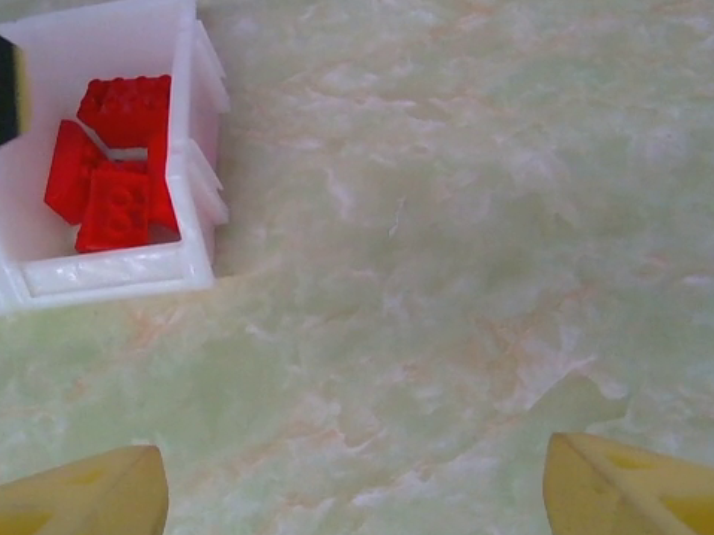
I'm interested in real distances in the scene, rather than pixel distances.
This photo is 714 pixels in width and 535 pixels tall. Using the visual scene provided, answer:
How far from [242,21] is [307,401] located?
0.299m

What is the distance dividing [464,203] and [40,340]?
10.65 inches

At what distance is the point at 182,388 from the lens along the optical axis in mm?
326

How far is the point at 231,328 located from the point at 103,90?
0.179 metres

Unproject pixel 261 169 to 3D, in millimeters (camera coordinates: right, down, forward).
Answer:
(-63, -65, 380)

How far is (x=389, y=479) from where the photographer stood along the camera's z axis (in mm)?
292

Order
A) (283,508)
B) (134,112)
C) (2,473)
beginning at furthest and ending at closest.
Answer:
(134,112), (2,473), (283,508)

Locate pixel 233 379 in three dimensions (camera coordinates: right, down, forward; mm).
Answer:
(-69, 62, 324)

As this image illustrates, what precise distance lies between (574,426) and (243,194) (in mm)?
235

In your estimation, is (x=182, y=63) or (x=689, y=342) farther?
(x=182, y=63)

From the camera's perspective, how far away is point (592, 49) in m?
0.382

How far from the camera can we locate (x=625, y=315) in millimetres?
309

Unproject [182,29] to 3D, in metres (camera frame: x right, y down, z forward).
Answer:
(-0.104, -0.142, 0.334)

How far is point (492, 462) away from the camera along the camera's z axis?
288mm

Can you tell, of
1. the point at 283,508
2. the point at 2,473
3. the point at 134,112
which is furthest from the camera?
the point at 134,112

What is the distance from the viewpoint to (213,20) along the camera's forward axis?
0.446 metres

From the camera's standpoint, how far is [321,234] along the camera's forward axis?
354mm

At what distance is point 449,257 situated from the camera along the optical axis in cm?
33.6

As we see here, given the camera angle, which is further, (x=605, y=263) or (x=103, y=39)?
(x=103, y=39)

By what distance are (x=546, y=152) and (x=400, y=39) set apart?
0.138m

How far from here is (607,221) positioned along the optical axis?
13.06 inches

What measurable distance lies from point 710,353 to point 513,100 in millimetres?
187
